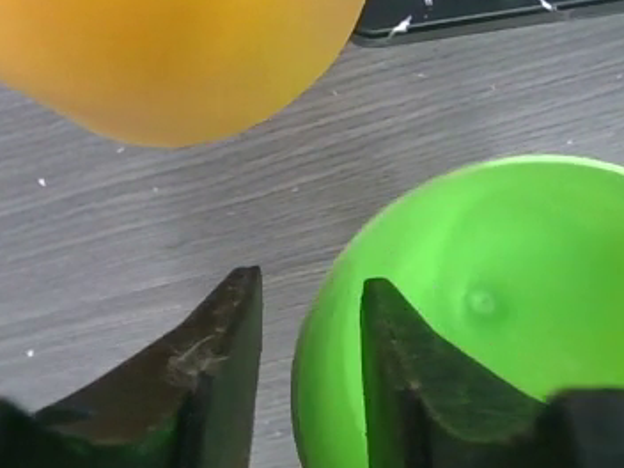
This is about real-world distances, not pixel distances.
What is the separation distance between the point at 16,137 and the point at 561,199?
23.5cm

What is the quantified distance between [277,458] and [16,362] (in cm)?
11.8

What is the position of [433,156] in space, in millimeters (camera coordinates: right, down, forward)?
(49, -32, 282)

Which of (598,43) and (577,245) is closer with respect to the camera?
(577,245)

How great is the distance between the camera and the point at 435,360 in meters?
0.10

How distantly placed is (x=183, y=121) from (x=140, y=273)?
174 millimetres

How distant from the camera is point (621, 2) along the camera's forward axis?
259mm

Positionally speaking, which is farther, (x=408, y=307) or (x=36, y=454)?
(x=408, y=307)

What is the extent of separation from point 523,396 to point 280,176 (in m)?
0.21

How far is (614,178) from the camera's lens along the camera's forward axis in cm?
13.0

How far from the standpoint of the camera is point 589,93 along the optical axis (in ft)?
0.90

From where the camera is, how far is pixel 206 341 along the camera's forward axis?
0.11 m

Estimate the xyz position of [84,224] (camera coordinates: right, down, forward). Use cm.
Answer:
(-9.6, -0.4, 29.3)

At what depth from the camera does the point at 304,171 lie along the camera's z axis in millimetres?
285

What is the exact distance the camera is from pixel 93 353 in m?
0.30

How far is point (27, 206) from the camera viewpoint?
295 millimetres

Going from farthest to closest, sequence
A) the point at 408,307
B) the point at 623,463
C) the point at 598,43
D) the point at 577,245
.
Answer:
the point at 598,43 → the point at 577,245 → the point at 408,307 → the point at 623,463

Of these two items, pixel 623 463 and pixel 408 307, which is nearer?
pixel 623 463

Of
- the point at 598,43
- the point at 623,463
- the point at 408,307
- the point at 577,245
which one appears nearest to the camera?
the point at 623,463

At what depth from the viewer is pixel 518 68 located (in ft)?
0.91

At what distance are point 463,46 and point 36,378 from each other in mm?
226

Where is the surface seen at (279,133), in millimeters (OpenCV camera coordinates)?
(-13, -41, 285)

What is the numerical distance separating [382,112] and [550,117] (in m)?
0.07
